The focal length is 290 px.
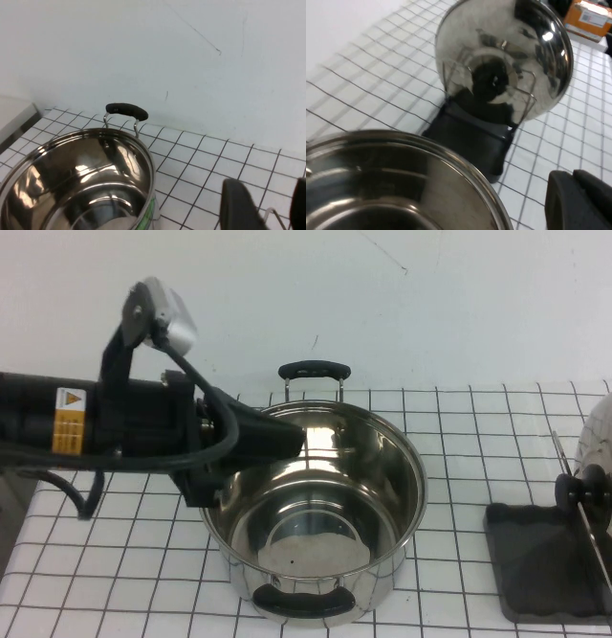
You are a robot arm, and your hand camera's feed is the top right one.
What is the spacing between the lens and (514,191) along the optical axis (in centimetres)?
44.9

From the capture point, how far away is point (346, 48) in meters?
0.585

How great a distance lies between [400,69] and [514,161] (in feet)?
0.960

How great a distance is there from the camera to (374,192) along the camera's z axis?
0.340 metres

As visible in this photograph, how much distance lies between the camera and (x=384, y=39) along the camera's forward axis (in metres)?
0.645

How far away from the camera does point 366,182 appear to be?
330 millimetres

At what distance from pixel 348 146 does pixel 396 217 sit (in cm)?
10.6

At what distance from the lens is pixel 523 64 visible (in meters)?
0.384

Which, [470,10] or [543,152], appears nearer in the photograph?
[470,10]

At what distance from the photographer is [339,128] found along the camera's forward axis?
44.6 cm

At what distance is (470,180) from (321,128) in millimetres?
260

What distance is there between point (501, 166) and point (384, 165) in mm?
210

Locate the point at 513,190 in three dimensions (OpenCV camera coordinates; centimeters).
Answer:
(8.7, 10.7, 45.1)

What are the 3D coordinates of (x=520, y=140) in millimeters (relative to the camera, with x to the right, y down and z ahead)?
(117, 35, 535)

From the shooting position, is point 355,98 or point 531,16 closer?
point 531,16

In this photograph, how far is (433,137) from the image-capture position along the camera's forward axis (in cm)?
47.2

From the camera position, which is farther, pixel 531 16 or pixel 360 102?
pixel 360 102

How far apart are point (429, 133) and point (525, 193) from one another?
0.179 m

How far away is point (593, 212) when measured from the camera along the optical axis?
81 mm

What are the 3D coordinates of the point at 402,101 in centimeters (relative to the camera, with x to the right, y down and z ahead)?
(-10.0, -3.7, 52.8)
